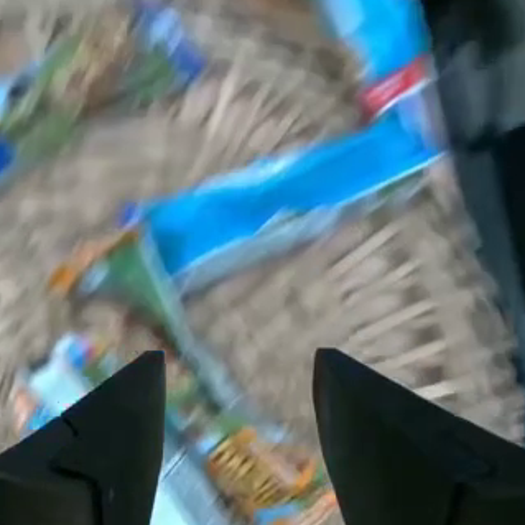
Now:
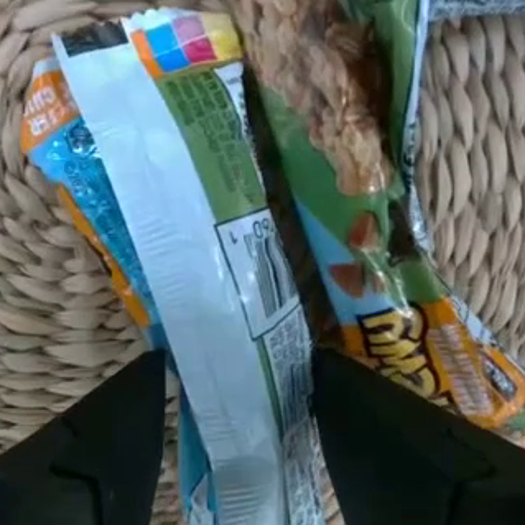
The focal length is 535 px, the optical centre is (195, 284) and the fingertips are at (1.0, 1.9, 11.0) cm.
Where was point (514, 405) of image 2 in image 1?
[307, 475]
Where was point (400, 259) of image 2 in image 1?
[215, 413]
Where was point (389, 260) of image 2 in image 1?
[209, 422]
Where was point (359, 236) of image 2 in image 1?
[190, 409]
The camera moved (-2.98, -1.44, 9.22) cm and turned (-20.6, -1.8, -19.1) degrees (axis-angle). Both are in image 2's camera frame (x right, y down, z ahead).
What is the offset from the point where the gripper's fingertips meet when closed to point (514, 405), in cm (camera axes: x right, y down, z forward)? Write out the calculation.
In image 1: (307, 475)
Lens distortion: small
Without the rotation = (307, 475) rotated by (20.6, 1.8, 19.1) degrees = (282, 306)
Shift in x = 282 - 514 = -232 px
Pixels from centre = 282 - 195 = 87 px
Depth = (focal length × move right - pixels from centre × move ahead) / shift = (535 × (-2.98) - 87 × 9.22) / (-232) = (-1594.3 - 802.14) / (-232) = -2396.44 / (-232) = 10.3 cm
Right of the camera = (x - centre x) × depth / focal length = (514 - 195) × 10.3 / 535 = 6.1 cm
Down from the camera = (y - centre y) × depth / focal length = (405 - 284) × 10.3 / 535 = 2.3 cm
From the fingertips = (right, down, depth) - fingertips = (6.1, 2.3, 10.3) - (1.0, 1.9, 11.0) = (5.1, 0.4, -0.7) cm
Is that point where the fingertips would close? no
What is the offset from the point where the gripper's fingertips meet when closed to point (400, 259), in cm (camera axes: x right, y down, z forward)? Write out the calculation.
In image 1: (215, 413)
Lens distortion: small
Without the rotation = (215, 413) rotated by (20.6, 1.8, 19.1) degrees = (220, 224)
Shift in x = 220 - 400 = -180 px
Pixels from centre = 220 - 195 = 25 px
Depth = (focal length × move right - pixels from centre × move ahead) / shift = (535 × (-2.98) - 25 × 9.22) / (-180) = (-1594.3 - 230.5) / (-180) = -1824.8 / (-180) = 10.1 cm
Right of the camera = (x - centre x) × depth / focal length = (400 - 195) × 10.1 / 535 = 3.9 cm
Down from the camera = (y - centre y) × depth / focal length = (259 - 284) × 10.1 / 535 = -0.5 cm
From the fingertips = (right, down, depth) - fingertips = (3.9, -0.5, 10.1) - (1.0, 1.9, 11.0) = (2.9, -2.4, -0.9) cm
Is that point where the fingertips would close? no
